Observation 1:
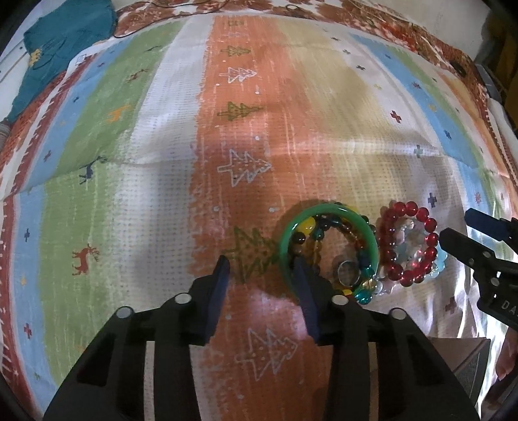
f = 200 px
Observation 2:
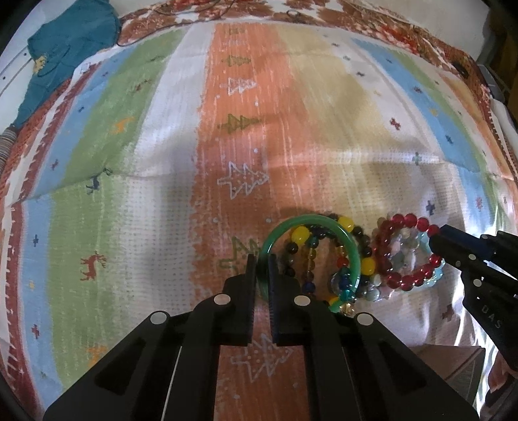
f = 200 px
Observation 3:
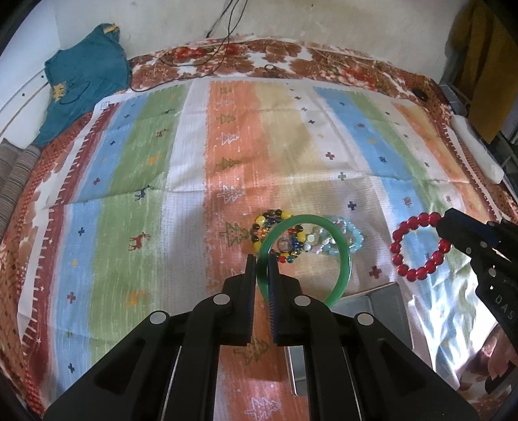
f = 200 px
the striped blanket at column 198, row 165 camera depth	13 inches.
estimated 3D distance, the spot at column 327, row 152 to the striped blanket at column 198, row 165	10 inches.
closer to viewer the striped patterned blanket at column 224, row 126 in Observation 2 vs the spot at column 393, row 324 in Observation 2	The spot at column 393, row 324 in Observation 2.
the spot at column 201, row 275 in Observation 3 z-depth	9 inches.
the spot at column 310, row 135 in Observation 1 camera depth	7 inches.
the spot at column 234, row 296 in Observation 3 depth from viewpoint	3 inches.
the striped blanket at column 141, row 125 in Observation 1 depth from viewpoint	6 inches.
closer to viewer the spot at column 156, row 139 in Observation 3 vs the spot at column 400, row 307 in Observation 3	The spot at column 400, row 307 in Observation 3.
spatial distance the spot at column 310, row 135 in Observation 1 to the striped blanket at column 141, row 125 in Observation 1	6 inches.
